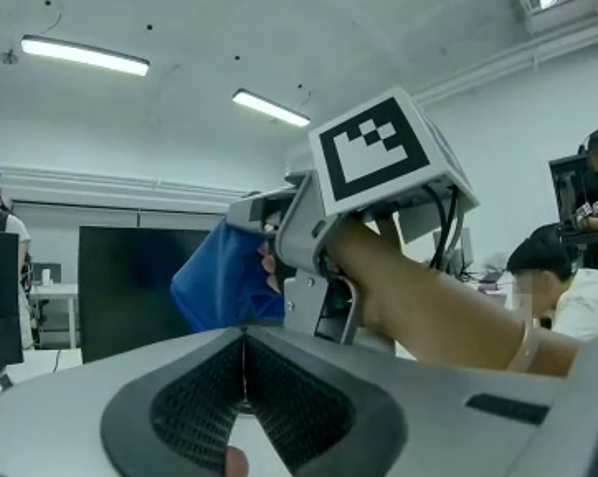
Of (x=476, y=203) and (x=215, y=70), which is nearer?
(x=476, y=203)

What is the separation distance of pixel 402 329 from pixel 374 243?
57 mm

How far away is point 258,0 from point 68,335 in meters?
4.26

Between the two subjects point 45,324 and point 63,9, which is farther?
point 45,324

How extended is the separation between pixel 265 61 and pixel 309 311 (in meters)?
3.29

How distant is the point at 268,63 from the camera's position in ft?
8.58

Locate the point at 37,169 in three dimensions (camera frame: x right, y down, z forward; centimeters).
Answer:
(-274.4, -68.4, 168.6)

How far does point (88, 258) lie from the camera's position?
304 millimetres

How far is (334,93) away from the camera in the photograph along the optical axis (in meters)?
3.33

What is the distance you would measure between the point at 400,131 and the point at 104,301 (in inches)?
17.36

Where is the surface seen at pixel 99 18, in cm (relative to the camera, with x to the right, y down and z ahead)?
(-179.6, -210.2, 134.3)

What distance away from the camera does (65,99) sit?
6.535 feet

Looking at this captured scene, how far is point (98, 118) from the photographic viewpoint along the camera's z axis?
2.34 meters

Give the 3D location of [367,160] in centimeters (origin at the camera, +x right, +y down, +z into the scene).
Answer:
(3.7, -4.0, 13.0)

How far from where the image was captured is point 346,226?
0.546 ft

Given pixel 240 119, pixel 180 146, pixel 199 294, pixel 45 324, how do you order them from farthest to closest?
pixel 240 119, pixel 180 146, pixel 45 324, pixel 199 294

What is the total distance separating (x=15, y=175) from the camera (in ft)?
5.18

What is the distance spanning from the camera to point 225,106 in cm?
322.8

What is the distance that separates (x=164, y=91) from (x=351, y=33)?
2.31m

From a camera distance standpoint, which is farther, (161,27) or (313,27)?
(313,27)

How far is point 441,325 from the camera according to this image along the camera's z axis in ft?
0.46

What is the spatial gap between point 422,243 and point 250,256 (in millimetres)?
3299

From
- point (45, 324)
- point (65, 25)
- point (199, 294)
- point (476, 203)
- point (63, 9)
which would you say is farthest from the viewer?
point (45, 324)
